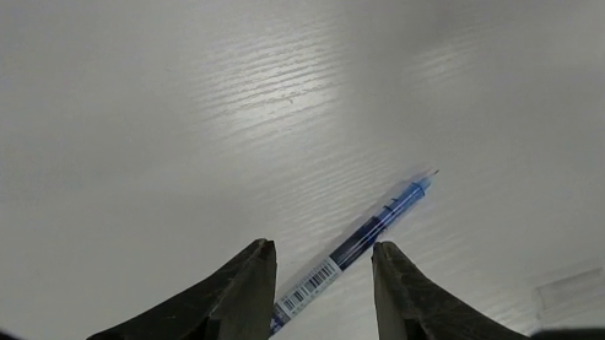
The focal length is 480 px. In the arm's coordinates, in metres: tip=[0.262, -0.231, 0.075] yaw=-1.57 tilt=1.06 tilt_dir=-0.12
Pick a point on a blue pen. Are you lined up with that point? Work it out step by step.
Blue pen: pixel (290, 306)
Spot straight below the gripper: (298, 256)
Error right in the image ≈ -0.004 m
Error up in the image ≈ -0.021 m
Image right, in the arm's axes = (cos(yaw), sin(yaw)) = (cos(-1.57), sin(-1.57)) = (0.001, -1.000)
Image up, in the arm's axes = (-sin(yaw), cos(yaw)) = (1.000, 0.001)
Move = error right × image right + error up × image up = -0.004 × (0.001, -1.000) + (-0.021) × (1.000, 0.001) = (-0.021, 0.004) m
New position = tip + move = (0.262, -0.231) + (-0.021, 0.004) = (0.241, -0.227) m
Distance to move = √((-0.021)² + 0.004²) = 0.021 m
Lined up (within 0.02 m)? 0.021 ≥ 0.02, so no
